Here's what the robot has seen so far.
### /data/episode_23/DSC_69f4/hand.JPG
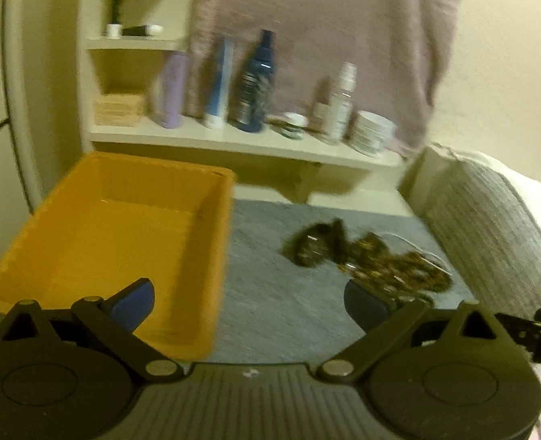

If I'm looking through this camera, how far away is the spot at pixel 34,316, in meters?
0.06
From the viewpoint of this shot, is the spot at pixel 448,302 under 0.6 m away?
yes
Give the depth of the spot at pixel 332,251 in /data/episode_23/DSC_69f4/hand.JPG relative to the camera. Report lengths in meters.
0.39
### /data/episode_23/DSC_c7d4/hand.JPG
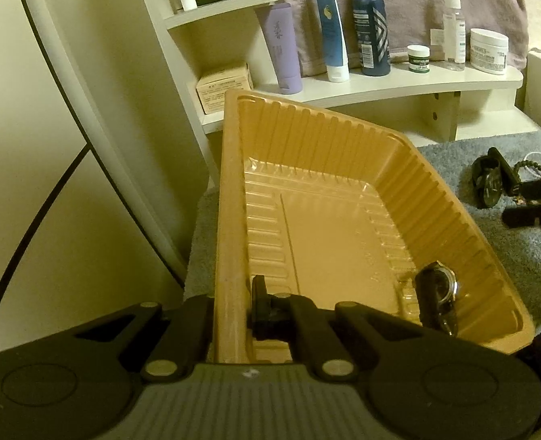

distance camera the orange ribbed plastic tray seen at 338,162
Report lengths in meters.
0.31
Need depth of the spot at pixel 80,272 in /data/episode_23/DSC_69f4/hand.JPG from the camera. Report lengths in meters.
0.28
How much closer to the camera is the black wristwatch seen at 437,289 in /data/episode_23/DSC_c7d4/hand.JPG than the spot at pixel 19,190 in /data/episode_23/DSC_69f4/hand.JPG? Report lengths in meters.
0.19
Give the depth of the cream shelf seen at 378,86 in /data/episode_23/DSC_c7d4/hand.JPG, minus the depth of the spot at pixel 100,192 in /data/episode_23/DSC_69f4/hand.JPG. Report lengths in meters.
-0.05
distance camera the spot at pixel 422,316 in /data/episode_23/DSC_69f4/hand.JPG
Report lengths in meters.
0.08
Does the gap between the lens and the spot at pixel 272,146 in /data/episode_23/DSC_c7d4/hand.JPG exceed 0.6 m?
no
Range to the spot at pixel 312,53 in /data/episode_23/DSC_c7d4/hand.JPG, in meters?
0.34
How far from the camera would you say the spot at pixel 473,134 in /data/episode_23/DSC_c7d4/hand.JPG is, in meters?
0.36
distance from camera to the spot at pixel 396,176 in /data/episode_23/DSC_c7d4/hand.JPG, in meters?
0.30
